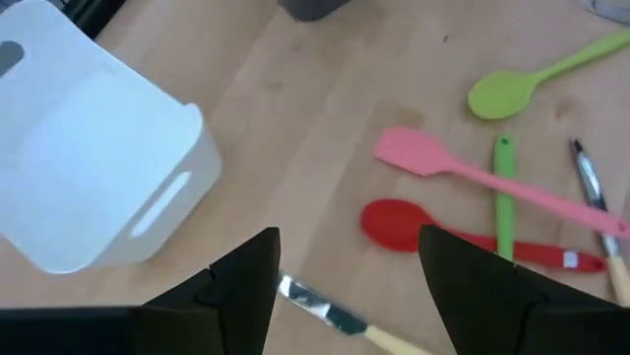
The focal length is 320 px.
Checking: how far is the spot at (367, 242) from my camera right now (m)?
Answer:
Looks like 0.27 m.
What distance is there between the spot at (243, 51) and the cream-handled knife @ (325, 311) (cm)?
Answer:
Somewhere around 26 cm.
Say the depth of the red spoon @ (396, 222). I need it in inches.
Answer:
Around 10 in.
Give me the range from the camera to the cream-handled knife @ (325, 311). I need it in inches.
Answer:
10 in.
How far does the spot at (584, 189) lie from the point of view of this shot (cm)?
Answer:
Looks like 28 cm.
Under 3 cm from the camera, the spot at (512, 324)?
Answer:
no
